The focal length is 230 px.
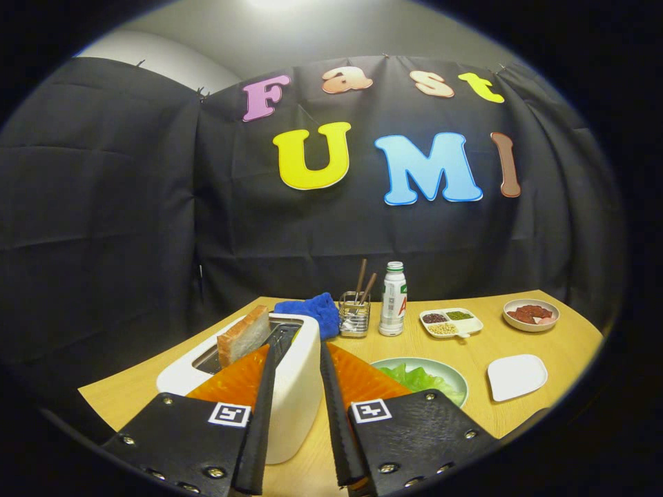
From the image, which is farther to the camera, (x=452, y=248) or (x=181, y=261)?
(x=181, y=261)

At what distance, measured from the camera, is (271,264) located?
0.866 metres

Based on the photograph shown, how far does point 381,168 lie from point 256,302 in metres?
0.730

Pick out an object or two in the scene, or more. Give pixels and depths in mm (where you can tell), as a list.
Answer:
- round pale-green tray (457, 378): 261 mm
- blue cloth (310, 308): 573 mm
- wooden bench (491, 331)
- glossy white plastic toaster (291, 386): 145 mm

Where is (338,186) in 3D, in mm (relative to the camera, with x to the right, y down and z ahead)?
(29, -258, 789)

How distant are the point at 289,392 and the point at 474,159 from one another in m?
0.920

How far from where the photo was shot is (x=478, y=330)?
0.448 meters

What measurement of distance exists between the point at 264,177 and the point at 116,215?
2.068 feet

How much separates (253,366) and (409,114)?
3.189ft

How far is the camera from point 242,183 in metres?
0.870

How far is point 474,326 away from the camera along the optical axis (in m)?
0.467

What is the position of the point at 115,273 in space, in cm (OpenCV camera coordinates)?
(-78.3, 9.8, 54.1)

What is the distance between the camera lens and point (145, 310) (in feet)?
2.134

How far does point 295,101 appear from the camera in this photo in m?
0.809

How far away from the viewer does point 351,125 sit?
2.501 feet

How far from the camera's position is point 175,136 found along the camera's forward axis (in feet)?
2.564

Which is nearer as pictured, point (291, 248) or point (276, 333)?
point (276, 333)

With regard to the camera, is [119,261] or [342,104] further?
[342,104]
